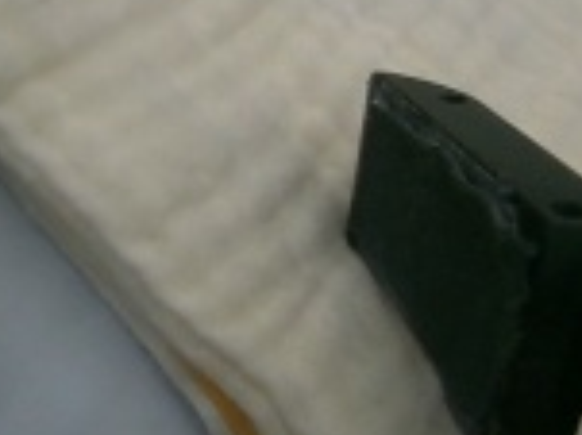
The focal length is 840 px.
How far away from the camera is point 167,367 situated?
0.308 feet

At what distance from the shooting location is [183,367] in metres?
0.09

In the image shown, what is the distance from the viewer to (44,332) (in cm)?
10.1

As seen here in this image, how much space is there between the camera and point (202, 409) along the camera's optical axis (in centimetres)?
9.5

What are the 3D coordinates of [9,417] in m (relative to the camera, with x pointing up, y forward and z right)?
(-0.024, 0.096, -0.033)

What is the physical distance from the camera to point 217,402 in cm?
9.3

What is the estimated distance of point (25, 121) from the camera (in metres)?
0.10

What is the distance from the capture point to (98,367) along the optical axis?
0.10 meters

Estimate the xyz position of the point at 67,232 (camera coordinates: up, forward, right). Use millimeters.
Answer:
(-2, 94, -26)

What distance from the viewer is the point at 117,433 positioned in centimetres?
10.0

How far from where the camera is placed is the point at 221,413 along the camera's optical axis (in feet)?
0.30
